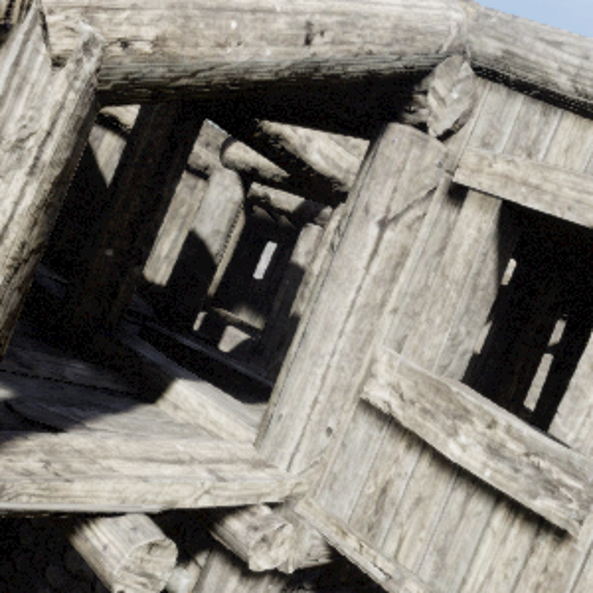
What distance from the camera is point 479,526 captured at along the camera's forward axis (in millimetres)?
3058

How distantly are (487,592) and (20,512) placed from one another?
2151 mm

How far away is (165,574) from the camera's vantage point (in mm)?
2678

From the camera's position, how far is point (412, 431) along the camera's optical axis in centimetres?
341

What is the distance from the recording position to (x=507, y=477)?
2951 mm

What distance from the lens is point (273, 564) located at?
11.2ft

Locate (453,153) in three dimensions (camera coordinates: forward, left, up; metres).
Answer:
(3.73, -0.92, 0.82)

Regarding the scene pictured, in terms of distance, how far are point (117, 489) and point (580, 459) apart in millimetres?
2059

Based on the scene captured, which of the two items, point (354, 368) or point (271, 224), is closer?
point (354, 368)

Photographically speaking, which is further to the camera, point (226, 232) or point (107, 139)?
point (107, 139)

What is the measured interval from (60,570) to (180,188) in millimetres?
7478

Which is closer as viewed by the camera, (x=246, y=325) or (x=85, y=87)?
(x=85, y=87)

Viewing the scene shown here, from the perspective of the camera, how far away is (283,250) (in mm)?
13920

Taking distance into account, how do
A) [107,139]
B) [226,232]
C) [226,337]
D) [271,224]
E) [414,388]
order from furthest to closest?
[271,224]
[226,337]
[107,139]
[226,232]
[414,388]

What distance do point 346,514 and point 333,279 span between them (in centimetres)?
136

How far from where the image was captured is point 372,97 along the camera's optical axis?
390cm

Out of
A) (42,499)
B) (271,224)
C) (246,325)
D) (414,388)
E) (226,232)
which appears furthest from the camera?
(271,224)

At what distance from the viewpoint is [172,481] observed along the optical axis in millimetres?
2899

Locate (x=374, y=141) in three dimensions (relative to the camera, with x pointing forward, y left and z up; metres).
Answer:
(3.82, -0.47, 0.90)

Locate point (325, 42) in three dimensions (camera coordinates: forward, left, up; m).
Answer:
(2.92, -0.13, 1.12)

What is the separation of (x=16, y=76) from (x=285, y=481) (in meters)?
2.37

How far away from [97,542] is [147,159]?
3432 millimetres

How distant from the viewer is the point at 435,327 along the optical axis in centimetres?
346
